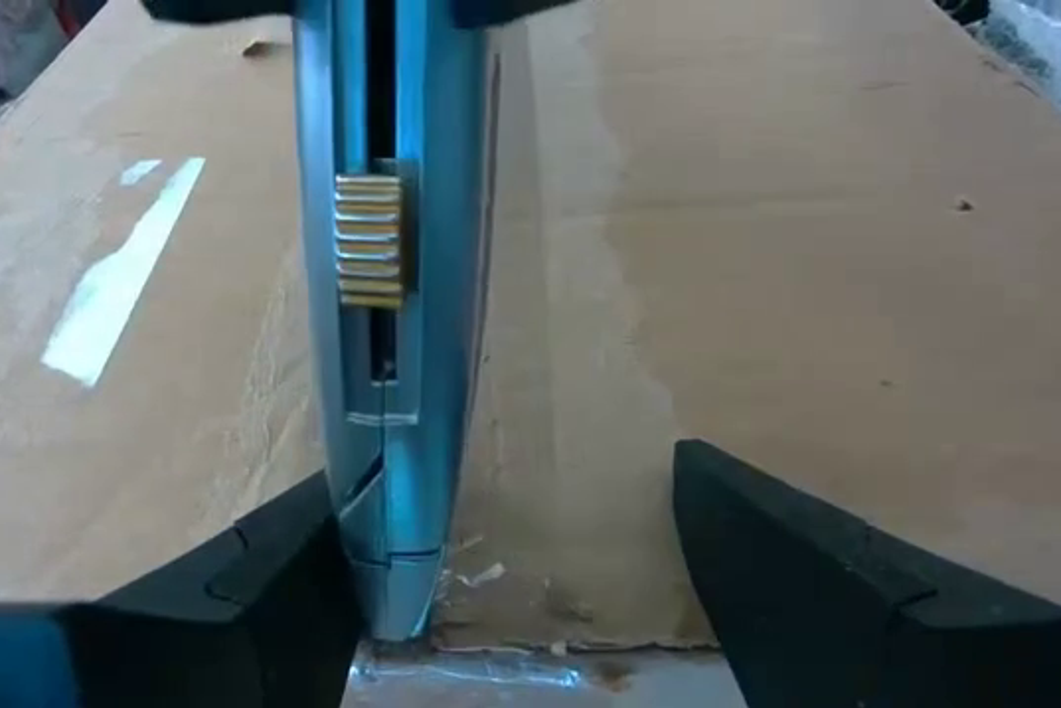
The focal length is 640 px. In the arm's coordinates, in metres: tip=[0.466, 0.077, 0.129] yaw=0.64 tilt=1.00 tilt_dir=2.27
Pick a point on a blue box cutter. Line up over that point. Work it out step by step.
Blue box cutter: pixel (384, 297)
Where the gripper would land: (532, 509)
Gap right in the image ≈ -0.014 m
Gap up in the image ≈ -0.007 m, ignoring height (the point only appears above the landing spot because of the viewpoint)
Image right, in the arm's axes = (cos(yaw), sin(yaw)) = (cos(0.64), sin(0.64)) = (0.802, 0.597)
Image up, in the arm's axes = (-sin(yaw), cos(yaw)) = (-0.597, 0.802)
Move = gap right × image right + gap up × image up = -0.014 × (0.802, 0.597) + (-0.007) × (-0.597, 0.802) = (-0.007, -0.014) m
Target = tip + move = (0.466, 0.077) + (-0.007, -0.014) = (0.459, 0.063) m
Length of the move = √((-0.007)² + (-0.014)²) = 0.016 m
Lined up before the move (within 0.02 m)? 0.016 < 0.02, so yes
